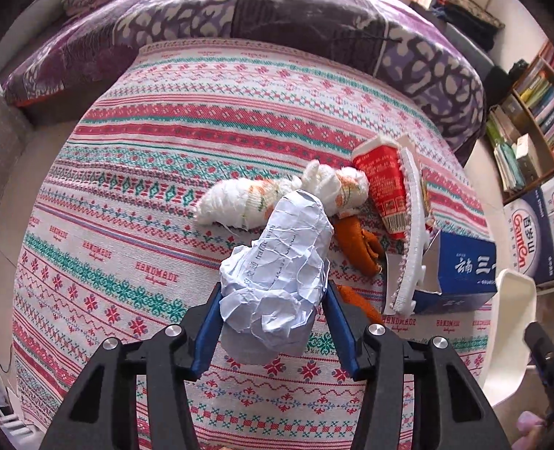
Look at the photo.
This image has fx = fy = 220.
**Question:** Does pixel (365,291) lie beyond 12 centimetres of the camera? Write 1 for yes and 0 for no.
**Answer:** 1

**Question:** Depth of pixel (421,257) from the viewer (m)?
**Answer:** Estimated at 0.137 metres.

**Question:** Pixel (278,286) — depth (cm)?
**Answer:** It's 9.2 centimetres away.

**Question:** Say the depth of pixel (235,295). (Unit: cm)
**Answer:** Roughly 8.9 centimetres.

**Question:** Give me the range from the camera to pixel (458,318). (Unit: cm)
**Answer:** Depth: 16.4 centimetres.

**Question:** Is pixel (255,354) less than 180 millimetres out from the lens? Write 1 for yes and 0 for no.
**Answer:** 1

